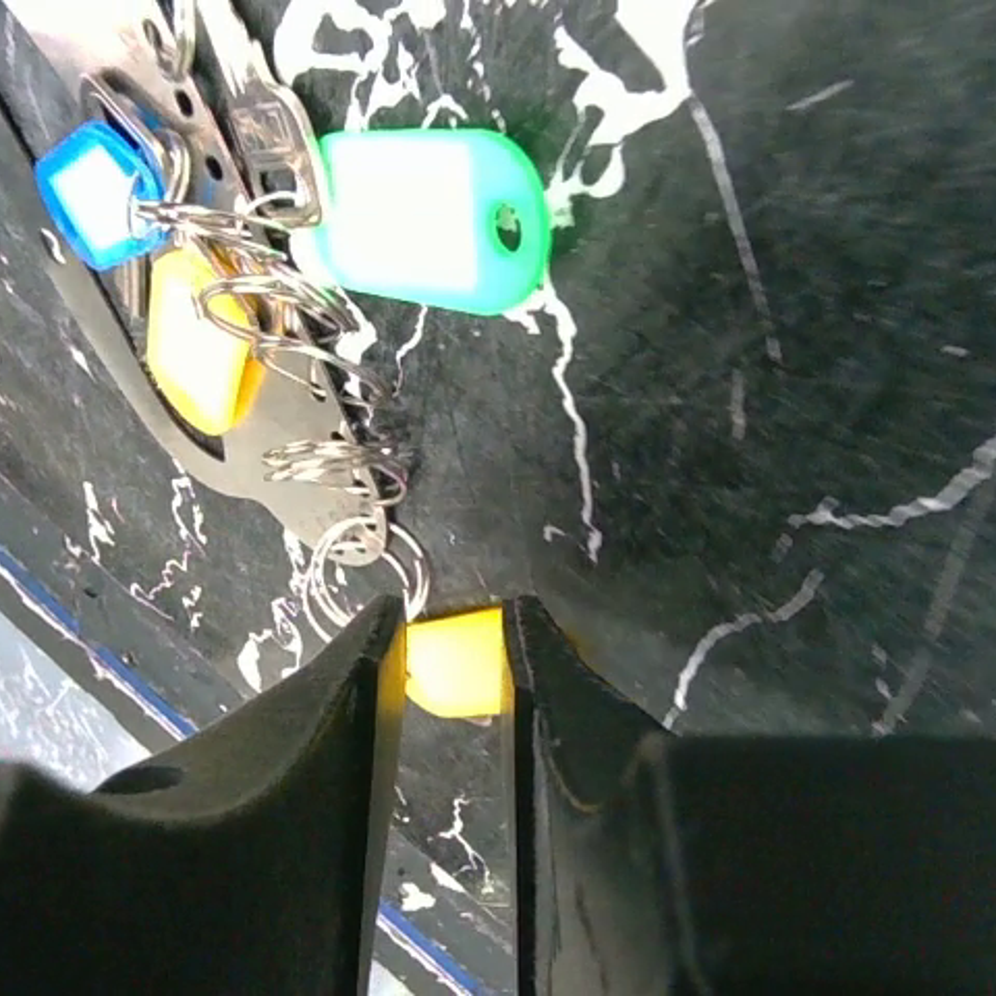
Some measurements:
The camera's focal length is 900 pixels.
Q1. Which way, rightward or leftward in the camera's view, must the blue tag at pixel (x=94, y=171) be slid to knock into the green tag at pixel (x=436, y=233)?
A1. rightward

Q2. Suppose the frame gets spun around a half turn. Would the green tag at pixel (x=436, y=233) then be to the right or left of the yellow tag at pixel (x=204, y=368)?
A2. left

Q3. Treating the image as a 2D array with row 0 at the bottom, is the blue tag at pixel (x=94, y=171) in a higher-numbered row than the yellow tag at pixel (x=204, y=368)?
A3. yes

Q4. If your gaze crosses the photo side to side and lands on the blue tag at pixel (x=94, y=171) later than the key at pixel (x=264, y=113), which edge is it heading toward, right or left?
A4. left

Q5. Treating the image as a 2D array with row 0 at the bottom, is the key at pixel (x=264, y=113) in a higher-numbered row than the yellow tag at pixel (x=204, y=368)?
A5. yes

